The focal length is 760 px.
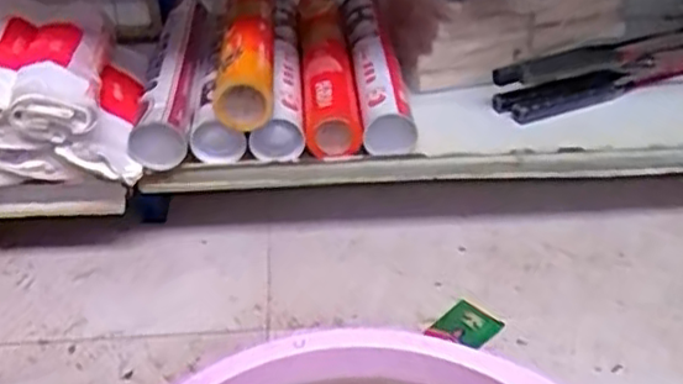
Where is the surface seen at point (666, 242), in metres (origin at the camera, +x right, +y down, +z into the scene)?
(0.422, 0.066, 0.992)

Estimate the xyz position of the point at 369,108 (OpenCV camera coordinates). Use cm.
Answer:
(3.3, -9.6, 87.4)

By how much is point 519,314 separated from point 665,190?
1.137 ft

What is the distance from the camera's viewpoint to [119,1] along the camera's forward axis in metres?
1.118

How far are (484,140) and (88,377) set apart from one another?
1.885ft

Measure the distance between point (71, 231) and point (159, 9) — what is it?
35.5cm

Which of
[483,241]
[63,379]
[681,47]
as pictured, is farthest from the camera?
[681,47]

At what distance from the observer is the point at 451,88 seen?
1046mm

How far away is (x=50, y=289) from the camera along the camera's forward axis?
0.867 metres

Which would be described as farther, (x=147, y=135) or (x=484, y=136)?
(x=484, y=136)

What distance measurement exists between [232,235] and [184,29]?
0.280 meters

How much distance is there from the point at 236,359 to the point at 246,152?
330 millimetres

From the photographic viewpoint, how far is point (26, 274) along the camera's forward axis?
2.903 feet

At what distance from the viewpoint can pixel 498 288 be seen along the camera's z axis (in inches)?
36.15

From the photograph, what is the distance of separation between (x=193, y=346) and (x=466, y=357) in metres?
0.330

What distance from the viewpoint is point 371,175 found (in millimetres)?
883

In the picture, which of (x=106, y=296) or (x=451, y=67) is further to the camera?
(x=451, y=67)

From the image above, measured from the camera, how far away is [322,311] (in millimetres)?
843

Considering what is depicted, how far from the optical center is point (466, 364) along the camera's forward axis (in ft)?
1.949

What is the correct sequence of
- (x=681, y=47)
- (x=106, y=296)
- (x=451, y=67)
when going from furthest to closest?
(x=681, y=47)
(x=451, y=67)
(x=106, y=296)

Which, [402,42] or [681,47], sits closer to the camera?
[402,42]

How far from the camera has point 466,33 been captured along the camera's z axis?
3.383 feet

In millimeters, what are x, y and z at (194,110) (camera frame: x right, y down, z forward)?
(-168, -93, 873)
